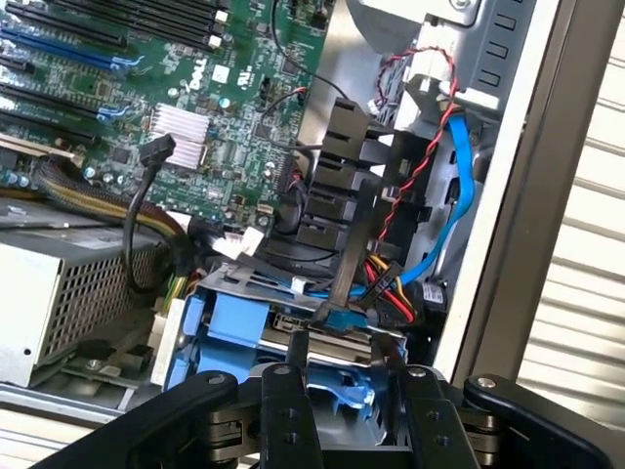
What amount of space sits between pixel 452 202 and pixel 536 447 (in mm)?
181

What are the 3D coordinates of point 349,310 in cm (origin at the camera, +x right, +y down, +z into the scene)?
(1.4, 2.6, 14.1)

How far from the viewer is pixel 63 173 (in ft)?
0.800

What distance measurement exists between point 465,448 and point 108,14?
38.1 centimetres

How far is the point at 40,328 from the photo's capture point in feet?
0.579

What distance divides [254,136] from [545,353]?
1.148ft

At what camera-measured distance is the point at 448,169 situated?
25.4 cm

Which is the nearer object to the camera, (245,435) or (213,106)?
(245,435)

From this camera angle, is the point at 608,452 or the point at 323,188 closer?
the point at 608,452

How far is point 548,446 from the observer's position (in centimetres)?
8.8

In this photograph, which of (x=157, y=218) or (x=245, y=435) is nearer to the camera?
(x=245, y=435)

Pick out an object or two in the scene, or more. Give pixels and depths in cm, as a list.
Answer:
- disk (337, 384): 22.5 cm

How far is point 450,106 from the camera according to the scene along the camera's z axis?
0.610 ft

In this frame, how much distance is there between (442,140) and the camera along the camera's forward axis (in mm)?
252

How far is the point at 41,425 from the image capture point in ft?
0.570

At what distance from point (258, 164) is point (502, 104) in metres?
0.197

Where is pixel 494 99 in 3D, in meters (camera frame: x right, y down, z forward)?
(0.092, -0.070, 0.191)

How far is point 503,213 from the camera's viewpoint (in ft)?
0.610
